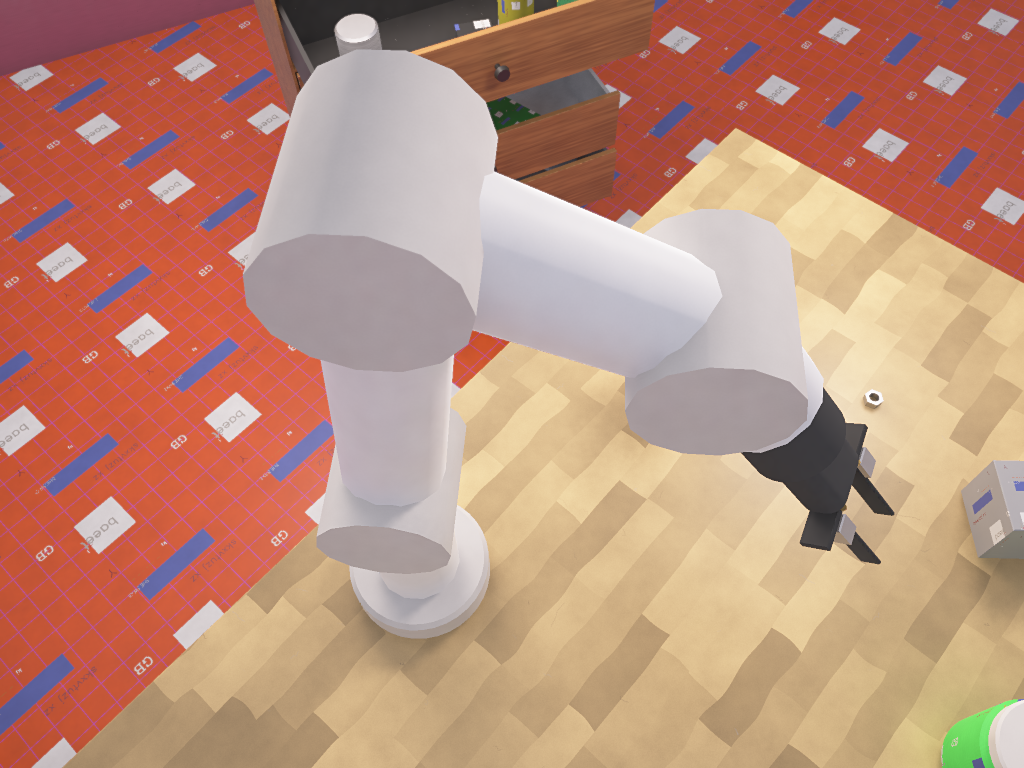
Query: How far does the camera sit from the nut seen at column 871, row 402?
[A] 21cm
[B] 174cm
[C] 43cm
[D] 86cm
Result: [D] 86cm
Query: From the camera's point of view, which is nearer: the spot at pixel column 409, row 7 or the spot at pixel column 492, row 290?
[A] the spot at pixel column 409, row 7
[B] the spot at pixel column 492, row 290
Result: [B] the spot at pixel column 492, row 290
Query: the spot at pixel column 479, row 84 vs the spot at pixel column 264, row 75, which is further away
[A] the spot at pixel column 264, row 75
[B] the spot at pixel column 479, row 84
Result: [A] the spot at pixel column 264, row 75
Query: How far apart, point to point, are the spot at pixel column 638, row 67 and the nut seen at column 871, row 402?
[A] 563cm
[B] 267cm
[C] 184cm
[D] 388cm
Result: [C] 184cm
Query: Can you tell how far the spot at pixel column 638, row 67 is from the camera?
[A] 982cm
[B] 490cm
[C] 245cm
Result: [C] 245cm
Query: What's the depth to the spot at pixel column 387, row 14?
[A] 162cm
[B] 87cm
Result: [A] 162cm
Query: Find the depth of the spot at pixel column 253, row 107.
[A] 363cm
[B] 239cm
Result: [B] 239cm
